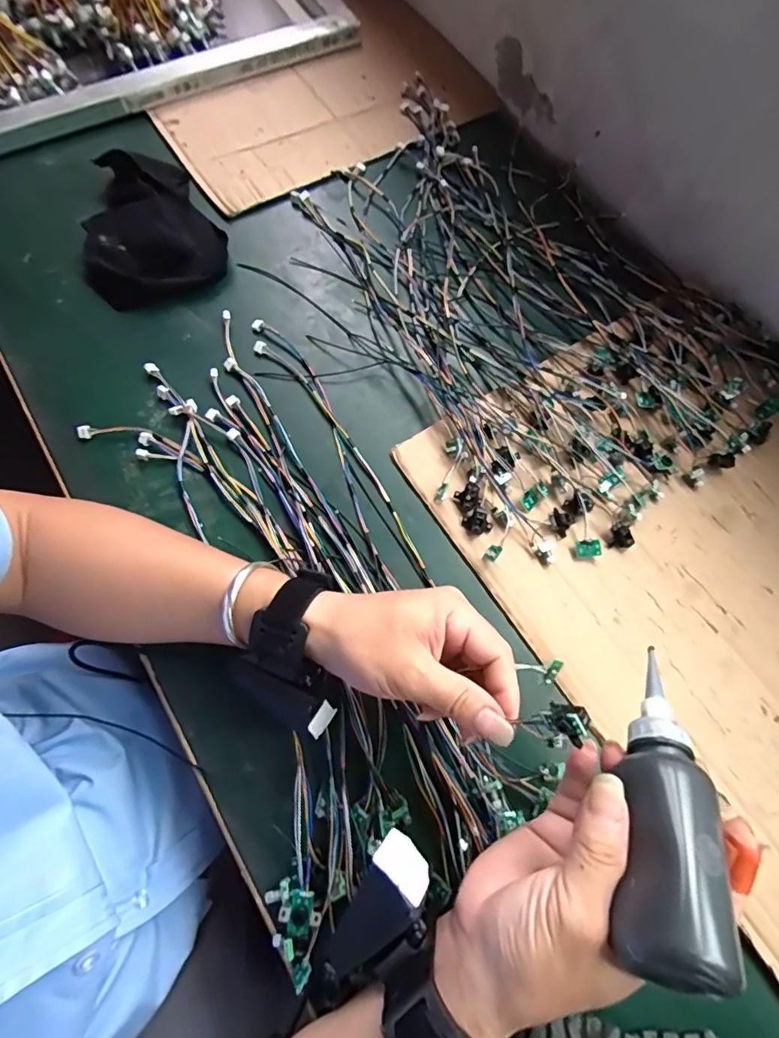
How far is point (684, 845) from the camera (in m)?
0.22
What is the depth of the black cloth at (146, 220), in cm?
48.6
